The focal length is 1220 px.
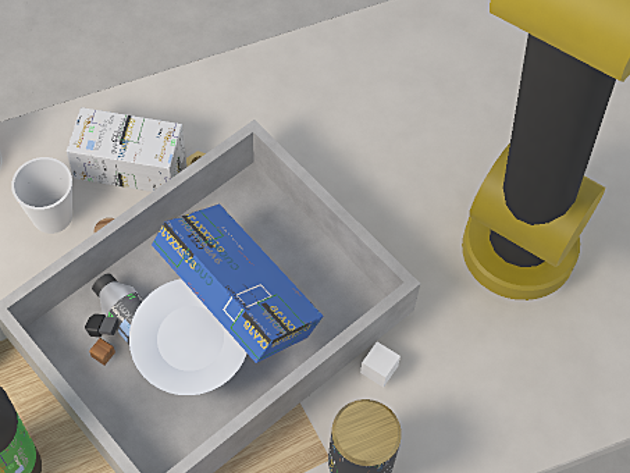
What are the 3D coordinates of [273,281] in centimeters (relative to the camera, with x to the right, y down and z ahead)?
(-4.8, 5.2, 139.4)

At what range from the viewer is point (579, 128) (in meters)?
1.121

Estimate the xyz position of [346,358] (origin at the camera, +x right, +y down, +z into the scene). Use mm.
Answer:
(37, 143, 1432)

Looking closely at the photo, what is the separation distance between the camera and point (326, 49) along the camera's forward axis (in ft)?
5.477

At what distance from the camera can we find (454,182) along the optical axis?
1.575 meters

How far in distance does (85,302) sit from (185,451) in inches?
8.99

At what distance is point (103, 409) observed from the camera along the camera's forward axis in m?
1.412

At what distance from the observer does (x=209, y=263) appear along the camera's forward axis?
53.57 inches

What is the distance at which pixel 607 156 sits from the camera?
63.02 inches

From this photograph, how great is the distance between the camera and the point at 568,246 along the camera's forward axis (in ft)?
4.596

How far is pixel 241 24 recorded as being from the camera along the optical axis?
264.6 cm
